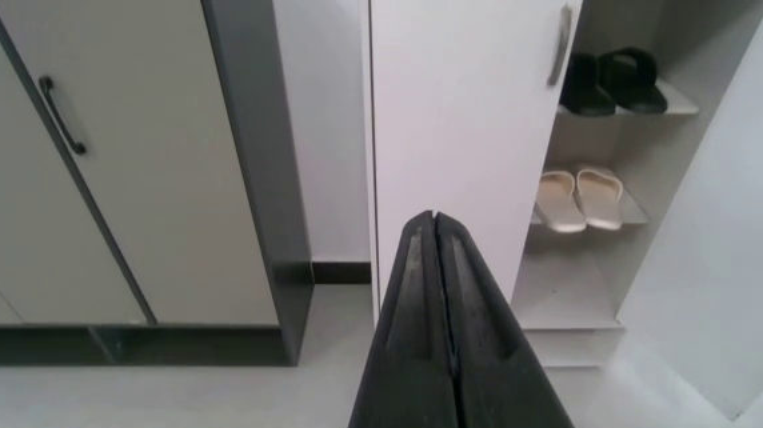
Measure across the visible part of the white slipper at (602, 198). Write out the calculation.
Physical size ≈ 7.6 cm
Endpoints: (578, 198), (619, 198)
Apparent size = 619 - 578 = 41 px
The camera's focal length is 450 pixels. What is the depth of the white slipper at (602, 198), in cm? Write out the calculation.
Distance from the camera = focal length × physical size / apparent size = 450 × 7.6 / 41 = 83.4 cm
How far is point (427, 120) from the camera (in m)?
0.589
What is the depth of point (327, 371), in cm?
95.6
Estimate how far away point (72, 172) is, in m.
0.646
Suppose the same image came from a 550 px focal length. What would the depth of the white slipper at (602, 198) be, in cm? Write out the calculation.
Distance from the camera = focal length × physical size / apparent size = 550 × 7.6 / 41 = 102.0 cm
